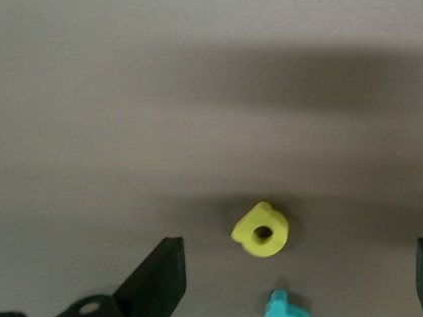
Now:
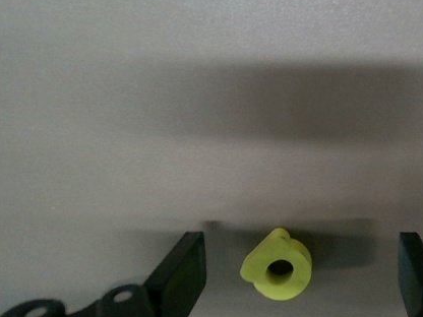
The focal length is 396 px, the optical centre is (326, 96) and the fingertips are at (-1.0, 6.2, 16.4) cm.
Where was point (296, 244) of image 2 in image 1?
[276, 214]
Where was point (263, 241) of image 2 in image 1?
[251, 211]
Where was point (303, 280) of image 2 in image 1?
[280, 242]
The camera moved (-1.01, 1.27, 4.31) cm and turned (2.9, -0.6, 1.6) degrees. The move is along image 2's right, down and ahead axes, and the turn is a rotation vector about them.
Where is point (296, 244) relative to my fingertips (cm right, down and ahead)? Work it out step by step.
Same point in image 1: (276, 214)
Lens distortion: small
Without the rotation = (276, 214) rotated by (-2.9, 0.6, -1.6) degrees = (283, 237)
Disparity in x = 283 − 296 = -13 px
Pixels from centre = 283 − 326 = -43 px
Depth = (focal length × move right − pixels from centre × move ahead) ÷ disparity = (396 × (-1.01) − (-43) × 4.31) ÷ (-13) = (-399.96 − (-185.33)) ÷ (-13) = -214.63 ÷ (-13) = 16.5 cm
Right of the camera = (x − centre x) × depth ÷ focal length = (296 − 326) × 16.5 ÷ 396 = -1.2 cm
Down from the camera = (y − centre y) × depth ÷ focal length = (244 − 96) × 16.5 ÷ 396 = 6.2 cm
Offset = (right, down, depth) − fingertips = (-1.2, 6.2, 16.5) − (-1.0, 6.2, 16.4) = (-0.2, 0.0, 0.1) cm
Between the fingers? yes
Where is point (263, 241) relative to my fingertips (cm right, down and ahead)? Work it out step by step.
Same point in image 1: (251, 211)
Lens distortion: small
Without the rotation = (251, 211) rotated by (-2.9, 0.6, -1.6) degrees = (258, 235)
Disparity in y = 235 − 241 = -6 px, too small to triangulate
Estimated depth ≈ 16.0 cm
Right of the camera = (x − centre x) × depth ÷ focal length = (263 − 326) × 16.0 ÷ 396 = -2.5 cm
Down from the camera = (y − centre y) × depth ÷ focal length = (241 − 96) × 16.0 ÷ 396 = 5.9 cm
Offset = (right, down, depth) − fingertips = (-2.5, 5.9, 16.0) − (-1.0, 6.2, 16.4) = (-1.5, -0.3, -0.4) cm
Between the fingers? yes
